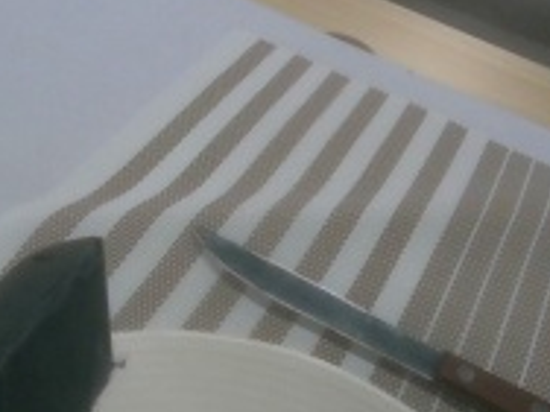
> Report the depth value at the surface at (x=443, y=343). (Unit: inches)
9.7 in
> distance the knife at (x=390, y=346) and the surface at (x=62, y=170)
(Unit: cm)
15.8 cm
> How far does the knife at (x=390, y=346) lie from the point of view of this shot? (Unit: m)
0.240 m
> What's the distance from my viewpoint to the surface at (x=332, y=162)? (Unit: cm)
30.7 cm
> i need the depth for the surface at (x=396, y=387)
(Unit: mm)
228 mm
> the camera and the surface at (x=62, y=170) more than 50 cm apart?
no
